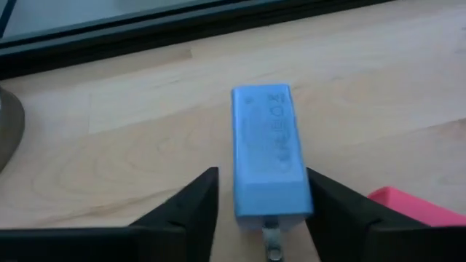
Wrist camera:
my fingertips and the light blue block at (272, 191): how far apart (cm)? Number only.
2.9
